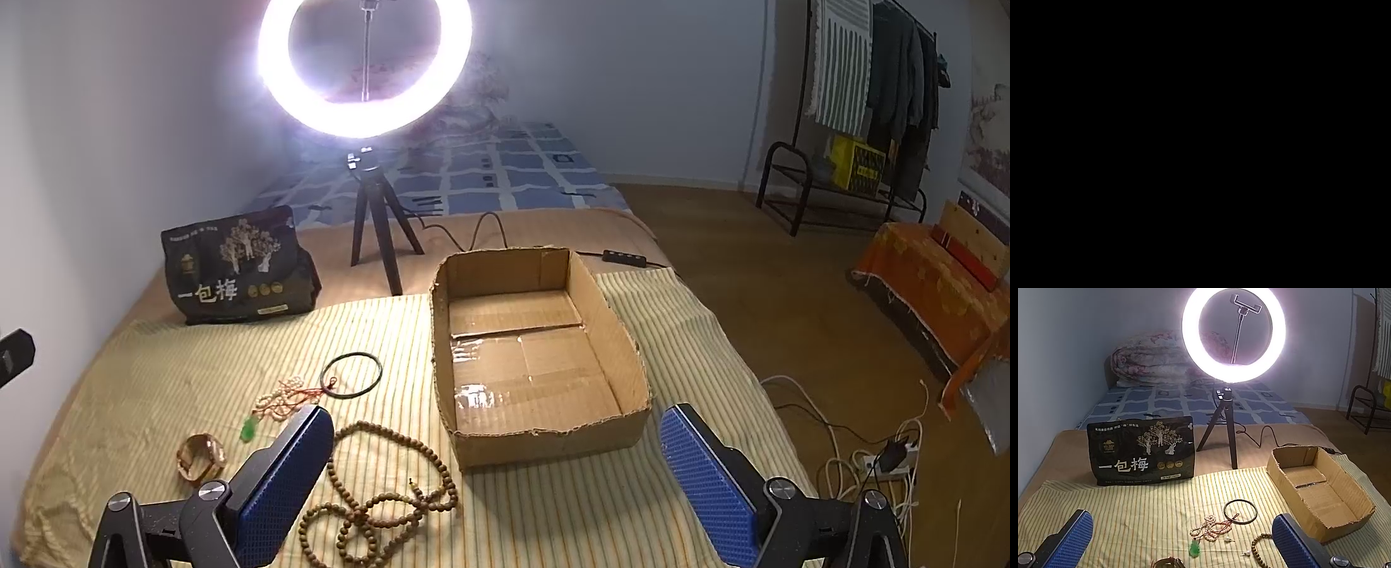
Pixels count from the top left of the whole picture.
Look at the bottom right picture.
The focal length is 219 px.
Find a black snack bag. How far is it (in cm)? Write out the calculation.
Position in the image: (1140, 451)
Endpoints: (1089, 455), (1194, 447)
Size in pixels = sqrt((1194 - 1089)^2 + (455 - 447)^2) = 105 px
True size: about 23.3 cm
Distance from the camera = focal length * true size / size in pixels = 219 * 23.3 / 105 = 48.6 cm
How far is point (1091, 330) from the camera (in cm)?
88.8
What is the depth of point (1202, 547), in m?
0.350
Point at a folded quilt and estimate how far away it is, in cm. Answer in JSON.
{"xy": [1151, 359], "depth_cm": 116.2}
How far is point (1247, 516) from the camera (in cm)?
40.4
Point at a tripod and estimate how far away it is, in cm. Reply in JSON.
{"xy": [1228, 394], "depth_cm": 50.5}
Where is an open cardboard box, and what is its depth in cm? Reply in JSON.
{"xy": [1317, 492], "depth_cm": 44.0}
